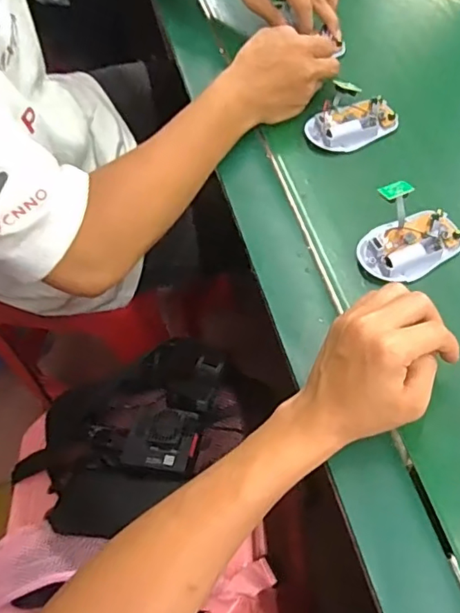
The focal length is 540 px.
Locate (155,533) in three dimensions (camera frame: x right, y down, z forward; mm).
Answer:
(-45, 147, 362)

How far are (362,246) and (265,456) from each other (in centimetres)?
20.8

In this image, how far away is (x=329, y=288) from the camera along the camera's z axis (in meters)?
0.454

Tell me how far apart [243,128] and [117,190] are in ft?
0.492

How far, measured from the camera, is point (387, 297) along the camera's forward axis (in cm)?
35.6

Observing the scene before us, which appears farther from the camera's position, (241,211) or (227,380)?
(227,380)

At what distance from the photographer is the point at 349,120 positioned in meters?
0.536

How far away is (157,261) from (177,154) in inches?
10.50

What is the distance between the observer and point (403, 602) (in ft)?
1.081

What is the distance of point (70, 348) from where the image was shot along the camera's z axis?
4.776ft

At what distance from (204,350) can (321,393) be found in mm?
373

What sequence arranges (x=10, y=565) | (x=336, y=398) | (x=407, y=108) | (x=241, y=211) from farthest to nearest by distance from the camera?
(x=10, y=565) > (x=407, y=108) > (x=241, y=211) > (x=336, y=398)

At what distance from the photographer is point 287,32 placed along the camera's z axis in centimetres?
54.2

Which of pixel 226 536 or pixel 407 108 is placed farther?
pixel 407 108

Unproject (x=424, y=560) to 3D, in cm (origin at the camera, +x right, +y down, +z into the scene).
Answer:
(12.8, 16.6, 33.6)

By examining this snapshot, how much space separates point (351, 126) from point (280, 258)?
0.560 ft

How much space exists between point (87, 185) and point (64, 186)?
0.061 feet

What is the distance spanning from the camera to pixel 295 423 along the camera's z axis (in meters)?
0.360

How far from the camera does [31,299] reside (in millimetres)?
777

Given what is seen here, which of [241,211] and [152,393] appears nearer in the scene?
[241,211]

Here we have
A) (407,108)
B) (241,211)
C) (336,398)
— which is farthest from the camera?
(407,108)

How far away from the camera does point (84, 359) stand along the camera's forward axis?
1.479 m

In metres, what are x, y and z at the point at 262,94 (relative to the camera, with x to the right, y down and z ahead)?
(0.036, -0.210, 0.534)
